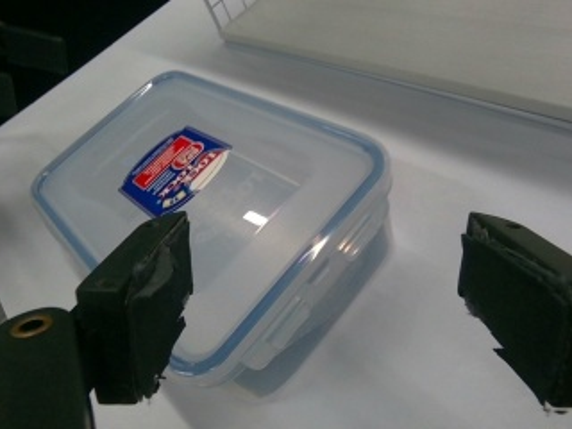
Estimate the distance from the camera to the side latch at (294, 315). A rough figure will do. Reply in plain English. 145 millimeters.
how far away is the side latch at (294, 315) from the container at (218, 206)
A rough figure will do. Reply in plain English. Straight line: 58 millimeters.
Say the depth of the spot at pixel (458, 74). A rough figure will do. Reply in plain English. Roughly 261 millimeters from the viewpoint.
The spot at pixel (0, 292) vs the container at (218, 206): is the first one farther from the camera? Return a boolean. true
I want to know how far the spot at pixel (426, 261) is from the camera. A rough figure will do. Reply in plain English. Around 202 millimeters.
